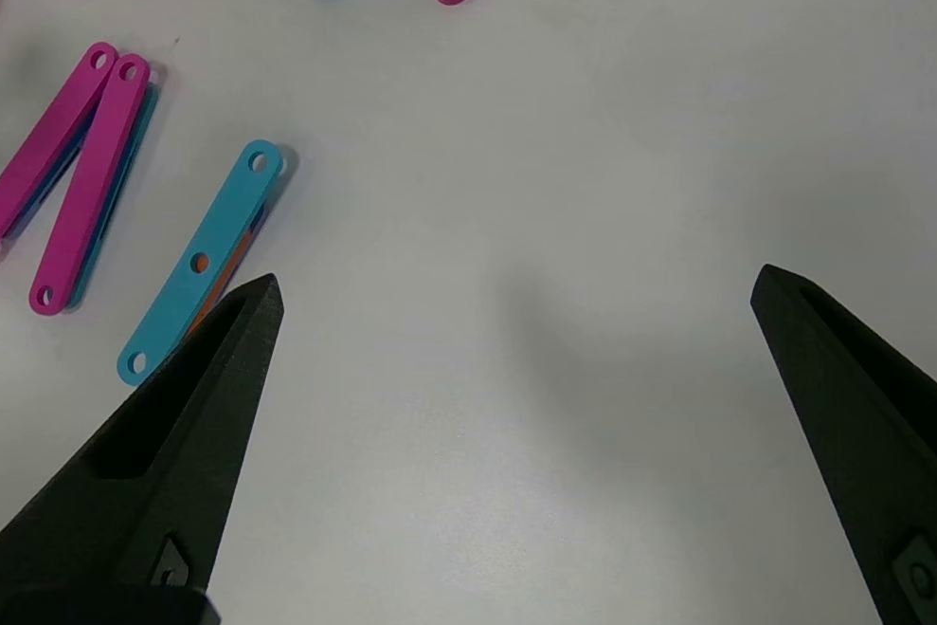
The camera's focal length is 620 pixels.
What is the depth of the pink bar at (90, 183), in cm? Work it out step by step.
True size ≈ 12.8 cm
Opposite edges: (43, 314), (137, 55)
Size in the image = √((137 - 43)² + (314 - 55)²) = 276 px
Distance = focal length × true size / size in the image = 620 × 12.8 / 276 = 28.8 cm
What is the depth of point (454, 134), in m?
0.256
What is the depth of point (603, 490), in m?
0.217
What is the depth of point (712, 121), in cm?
23.0
